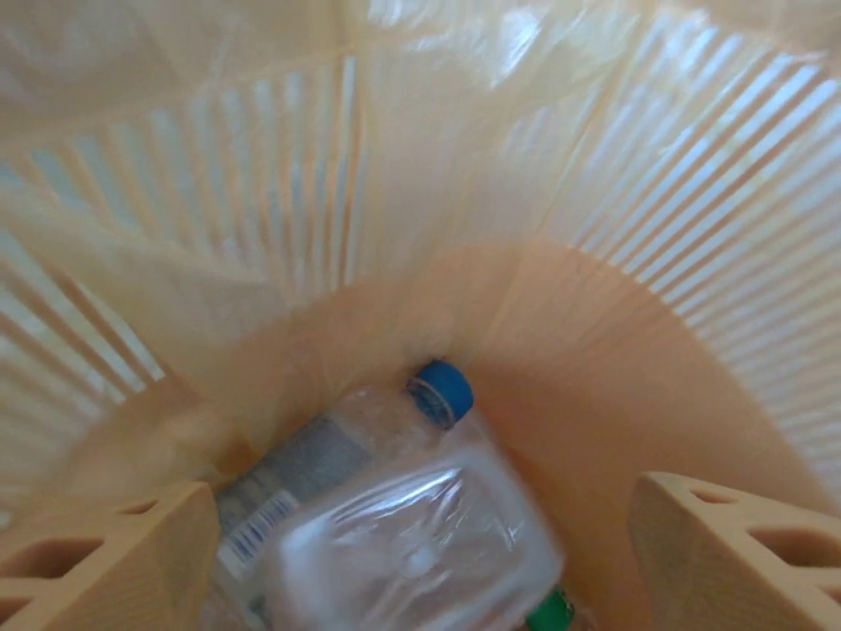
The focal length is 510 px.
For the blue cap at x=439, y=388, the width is 0.031 meters.
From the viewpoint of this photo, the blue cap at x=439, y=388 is 0.253 meters away.
